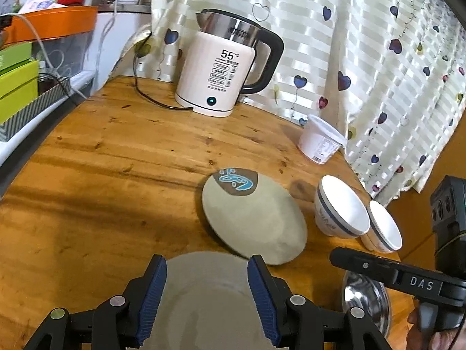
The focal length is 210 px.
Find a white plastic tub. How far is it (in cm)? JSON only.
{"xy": [321, 140], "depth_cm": 41.4}
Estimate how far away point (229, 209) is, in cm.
25.7
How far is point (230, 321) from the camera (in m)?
0.174
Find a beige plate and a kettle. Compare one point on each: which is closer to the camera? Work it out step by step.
Beige plate: pixel (251, 211), depth ≈ 26.9 cm
Kettle: pixel (220, 58), depth ≈ 33.9 cm
Comparison: 26.9 < 33.9
Answer: beige plate
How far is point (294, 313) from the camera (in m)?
0.069
